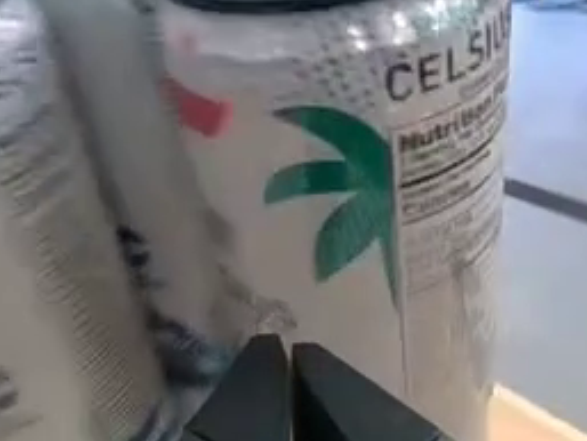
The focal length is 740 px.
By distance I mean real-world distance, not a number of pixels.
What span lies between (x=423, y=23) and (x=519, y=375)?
1494 mm

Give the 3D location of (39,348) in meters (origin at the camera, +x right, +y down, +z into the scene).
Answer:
(-0.052, 0.026, 0.147)

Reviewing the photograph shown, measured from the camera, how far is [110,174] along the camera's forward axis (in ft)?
0.54

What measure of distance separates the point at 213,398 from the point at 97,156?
93 millimetres

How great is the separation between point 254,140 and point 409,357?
0.05 metres

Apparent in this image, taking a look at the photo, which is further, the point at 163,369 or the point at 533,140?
the point at 533,140

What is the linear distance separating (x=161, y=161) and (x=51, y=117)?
0.104 ft

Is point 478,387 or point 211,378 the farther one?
point 211,378

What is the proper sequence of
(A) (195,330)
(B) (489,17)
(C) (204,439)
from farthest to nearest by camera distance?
(A) (195,330)
(B) (489,17)
(C) (204,439)

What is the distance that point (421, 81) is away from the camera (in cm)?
10.5

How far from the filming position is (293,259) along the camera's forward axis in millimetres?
122

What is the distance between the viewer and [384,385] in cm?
13.7

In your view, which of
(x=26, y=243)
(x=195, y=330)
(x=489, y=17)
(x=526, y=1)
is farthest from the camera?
(x=526, y=1)

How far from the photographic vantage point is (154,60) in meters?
0.15

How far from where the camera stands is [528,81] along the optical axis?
243.7 centimetres

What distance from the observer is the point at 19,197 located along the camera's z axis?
0.432ft

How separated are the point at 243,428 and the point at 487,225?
7.0cm

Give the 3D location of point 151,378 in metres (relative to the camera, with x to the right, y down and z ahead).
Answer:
(-0.036, 0.039, 0.181)

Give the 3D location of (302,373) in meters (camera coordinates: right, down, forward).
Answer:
(0.001, 0.019, 0.091)

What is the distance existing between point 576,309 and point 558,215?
32.5 cm

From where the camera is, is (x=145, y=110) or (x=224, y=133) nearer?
(x=224, y=133)

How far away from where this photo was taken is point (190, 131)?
11.8cm

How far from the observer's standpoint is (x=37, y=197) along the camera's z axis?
135 mm
